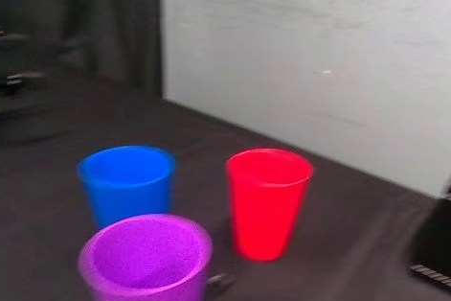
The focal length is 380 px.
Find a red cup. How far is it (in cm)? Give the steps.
Location: (279, 171)
Opposite edges: (270, 149), (270, 260)
Apparent size = 260 − 149 = 111 px
True size ≈ 9.6 cm
Distance = focal length × true size / apparent size = 380 × 9.6 / 111 = 32.9 cm
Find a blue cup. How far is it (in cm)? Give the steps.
Location: (140, 190)
Opposite edges: (86, 192), (172, 172)
Apparent size = √((172 − 86)² + (192 − 172)²) = 88 px
True size ≈ 6.2 cm
Distance = focal length × true size / apparent size = 380 × 6.2 / 88 = 26.8 cm
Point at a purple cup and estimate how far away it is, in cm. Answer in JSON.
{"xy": [143, 266], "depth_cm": 23.7}
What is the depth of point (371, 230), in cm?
38.8
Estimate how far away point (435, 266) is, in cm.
31.6
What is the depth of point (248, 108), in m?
0.917
